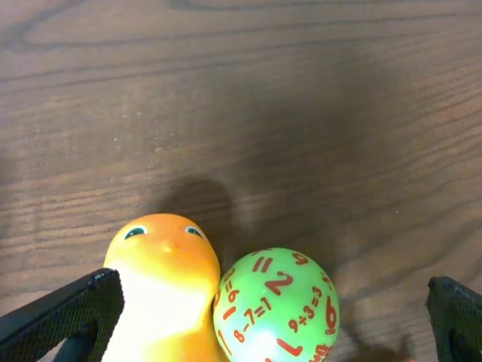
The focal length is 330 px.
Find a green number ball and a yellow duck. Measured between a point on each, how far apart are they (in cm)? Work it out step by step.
Green number ball: pixel (277, 306), depth ≈ 14.6 cm
Yellow duck: pixel (163, 287), depth ≈ 15.1 cm
Difference in the image plane ≈ 5.3 cm
Depth difference = 15.1 − 14.6 = 0.5 cm
Distance = √(difference in the image plane² + depth difference²) = √(5.3² + 0.5²) = 5.3 cm
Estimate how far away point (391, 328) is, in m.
0.203
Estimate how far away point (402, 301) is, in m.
0.207
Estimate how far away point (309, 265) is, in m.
0.166
